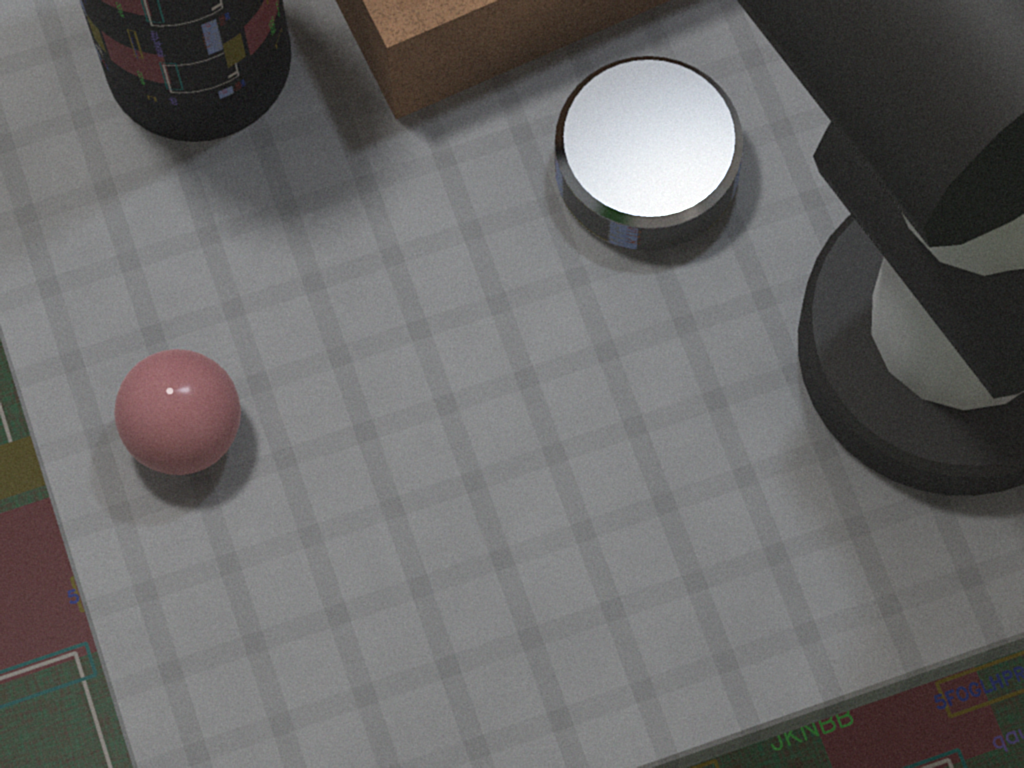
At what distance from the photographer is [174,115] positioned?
1.30m

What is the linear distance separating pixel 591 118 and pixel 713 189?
0.07 meters

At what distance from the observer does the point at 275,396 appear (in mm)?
1288

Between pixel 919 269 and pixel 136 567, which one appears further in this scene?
pixel 136 567

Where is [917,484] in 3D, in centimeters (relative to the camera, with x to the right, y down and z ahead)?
(17.8, 4.4, 125.8)

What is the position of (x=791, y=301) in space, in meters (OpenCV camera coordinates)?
(0.127, -0.037, 1.300)

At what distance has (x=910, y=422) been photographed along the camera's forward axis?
124.2 cm

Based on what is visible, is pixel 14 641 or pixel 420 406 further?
pixel 14 641

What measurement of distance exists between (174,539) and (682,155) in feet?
0.93

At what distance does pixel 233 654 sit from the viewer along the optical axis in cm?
124.8

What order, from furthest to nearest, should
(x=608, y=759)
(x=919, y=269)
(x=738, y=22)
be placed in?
(x=738, y=22)
(x=608, y=759)
(x=919, y=269)

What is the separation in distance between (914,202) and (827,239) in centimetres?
45.8

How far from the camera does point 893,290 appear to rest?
3.913 ft

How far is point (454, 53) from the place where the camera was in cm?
129.8

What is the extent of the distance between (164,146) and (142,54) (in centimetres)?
8.8

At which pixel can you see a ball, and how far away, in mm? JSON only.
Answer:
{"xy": [177, 412], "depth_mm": 1229}

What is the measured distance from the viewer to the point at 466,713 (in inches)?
48.72

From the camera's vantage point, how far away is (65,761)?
2.09 meters
